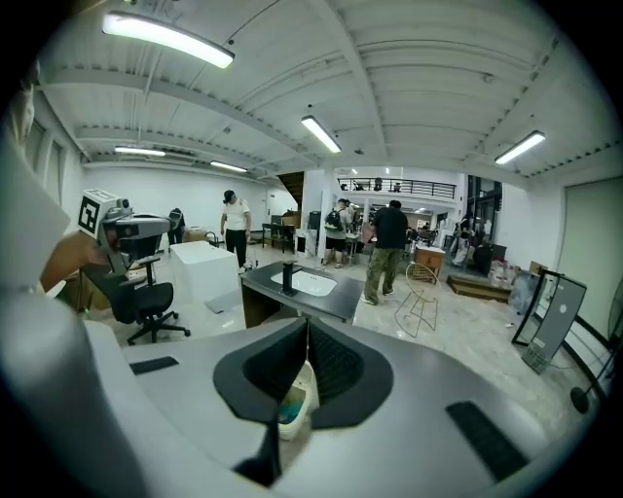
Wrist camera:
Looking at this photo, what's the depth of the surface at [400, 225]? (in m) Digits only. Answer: 1.876
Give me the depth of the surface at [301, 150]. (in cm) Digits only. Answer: 327.6
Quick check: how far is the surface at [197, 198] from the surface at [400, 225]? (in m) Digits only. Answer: 5.575
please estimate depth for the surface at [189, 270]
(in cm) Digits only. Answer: 151.5
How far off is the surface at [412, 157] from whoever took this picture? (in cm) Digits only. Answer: 276.3
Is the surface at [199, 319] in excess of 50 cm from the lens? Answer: yes
